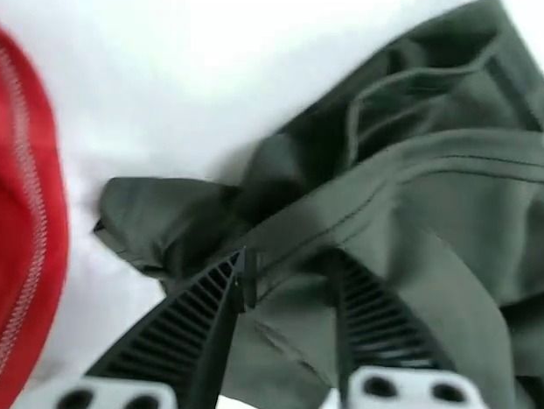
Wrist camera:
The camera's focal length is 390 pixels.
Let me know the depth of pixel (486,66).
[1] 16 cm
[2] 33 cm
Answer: 1
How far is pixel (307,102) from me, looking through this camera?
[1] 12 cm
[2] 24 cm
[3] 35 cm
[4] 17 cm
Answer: 4
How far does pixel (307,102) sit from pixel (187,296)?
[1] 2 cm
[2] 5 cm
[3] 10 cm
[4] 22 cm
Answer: 3
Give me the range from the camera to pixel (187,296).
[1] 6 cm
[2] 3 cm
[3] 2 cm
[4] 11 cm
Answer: 4
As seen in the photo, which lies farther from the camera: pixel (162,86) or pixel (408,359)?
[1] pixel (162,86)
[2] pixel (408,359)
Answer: 1
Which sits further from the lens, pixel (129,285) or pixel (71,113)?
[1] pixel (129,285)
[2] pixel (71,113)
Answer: 1
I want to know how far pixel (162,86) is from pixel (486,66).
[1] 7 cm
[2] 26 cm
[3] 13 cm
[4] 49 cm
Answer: 3
